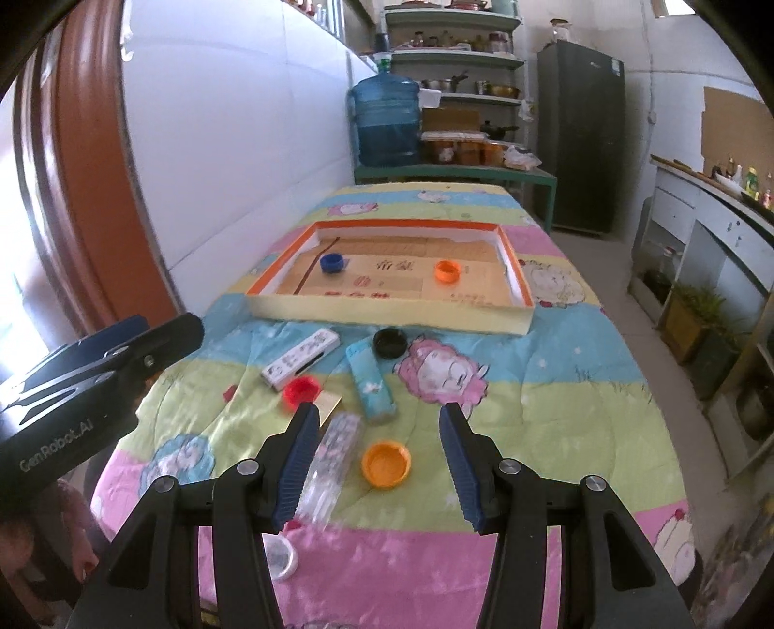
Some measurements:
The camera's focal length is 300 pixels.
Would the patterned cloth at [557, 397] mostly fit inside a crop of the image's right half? yes
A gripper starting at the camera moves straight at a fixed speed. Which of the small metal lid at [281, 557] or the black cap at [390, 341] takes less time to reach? the small metal lid
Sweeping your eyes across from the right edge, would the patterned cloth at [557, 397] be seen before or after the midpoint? before
